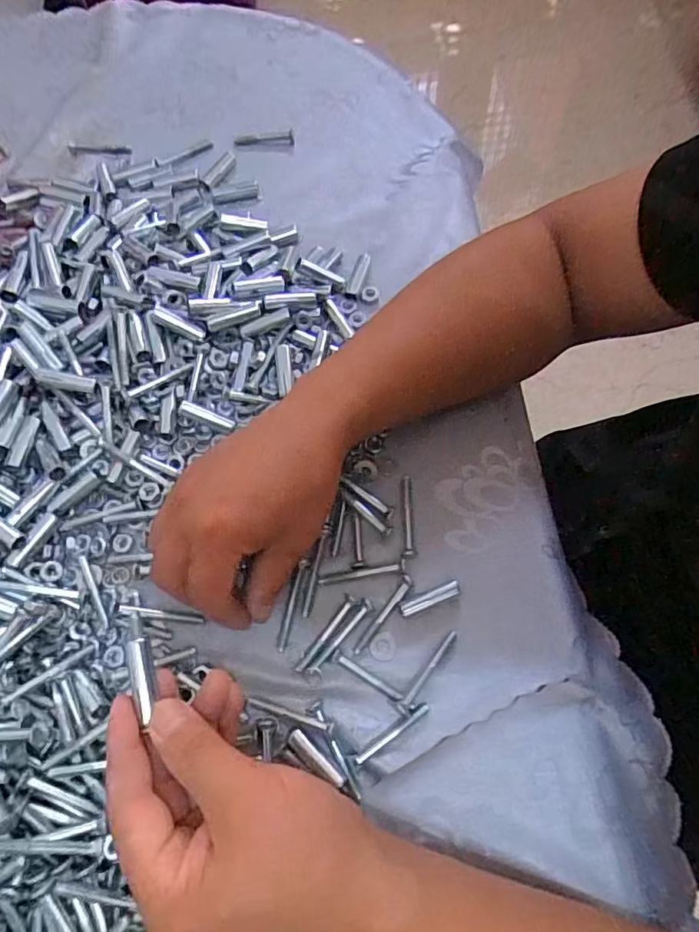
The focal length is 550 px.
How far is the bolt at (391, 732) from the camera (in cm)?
31.4
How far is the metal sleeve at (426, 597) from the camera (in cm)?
34.2
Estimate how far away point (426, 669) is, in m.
0.325
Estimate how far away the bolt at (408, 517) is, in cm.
36.0
